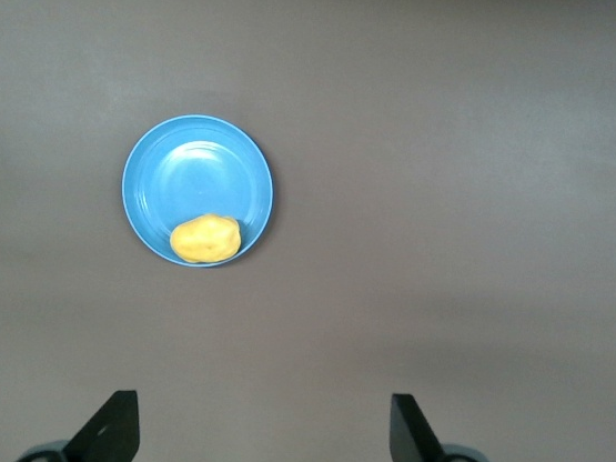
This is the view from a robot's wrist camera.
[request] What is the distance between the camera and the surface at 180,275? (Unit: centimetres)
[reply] 59.9
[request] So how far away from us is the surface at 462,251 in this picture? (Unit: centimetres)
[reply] 60.4
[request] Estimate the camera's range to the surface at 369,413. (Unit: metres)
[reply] 0.625
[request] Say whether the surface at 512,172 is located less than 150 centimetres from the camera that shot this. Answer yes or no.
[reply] yes
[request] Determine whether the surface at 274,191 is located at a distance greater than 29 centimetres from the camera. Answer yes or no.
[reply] yes
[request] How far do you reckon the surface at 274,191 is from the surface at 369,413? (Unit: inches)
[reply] 13.9
